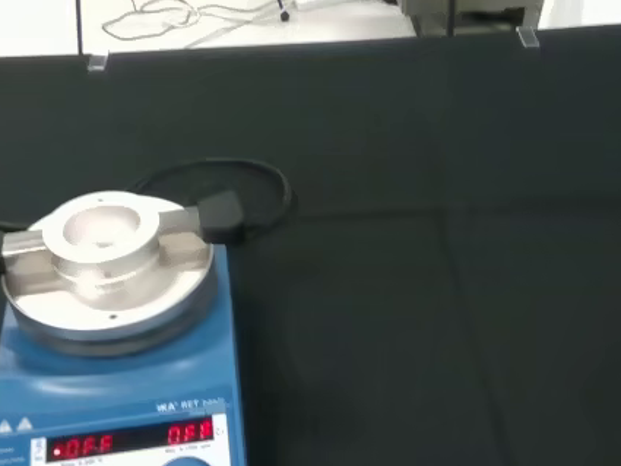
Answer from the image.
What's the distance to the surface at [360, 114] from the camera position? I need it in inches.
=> 36.7
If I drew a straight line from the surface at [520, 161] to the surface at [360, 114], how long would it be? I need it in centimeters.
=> 17.6
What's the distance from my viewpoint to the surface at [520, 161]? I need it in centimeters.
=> 85.8
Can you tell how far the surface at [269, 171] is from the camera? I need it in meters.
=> 0.853
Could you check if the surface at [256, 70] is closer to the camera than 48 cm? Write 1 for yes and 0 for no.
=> 0
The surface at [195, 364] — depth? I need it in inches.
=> 23.5
